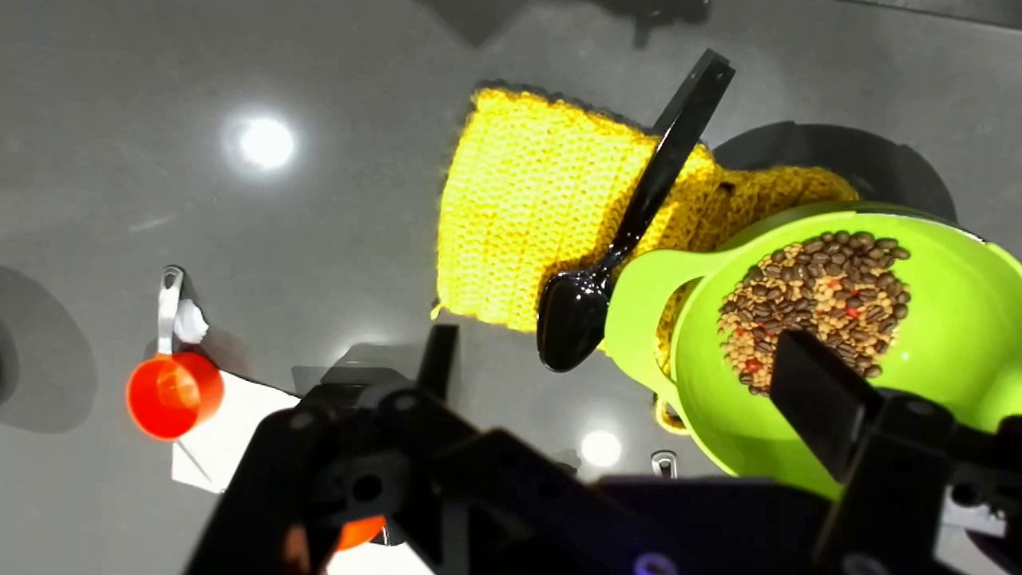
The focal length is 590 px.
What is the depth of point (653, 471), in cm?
49.5
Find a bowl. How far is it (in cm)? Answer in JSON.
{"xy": [952, 360], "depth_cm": 36.5}
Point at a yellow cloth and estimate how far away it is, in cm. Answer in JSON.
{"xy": [548, 164], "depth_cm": 39.3}
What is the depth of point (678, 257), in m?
0.324
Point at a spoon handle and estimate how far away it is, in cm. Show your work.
Location: (700, 93)
Endpoints: (604, 269), (719, 55)
Apparent span = sqrt((719 - 604)**2 + (269 - 55)**2) = 243 px
Real span ~ 15.5 cm
Depth = focal length * real span / apparent span = 590 * 15.5 / 243 = 37.6 cm
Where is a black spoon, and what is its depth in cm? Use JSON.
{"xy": [576, 292], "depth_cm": 41.6}
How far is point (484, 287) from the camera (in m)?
0.431
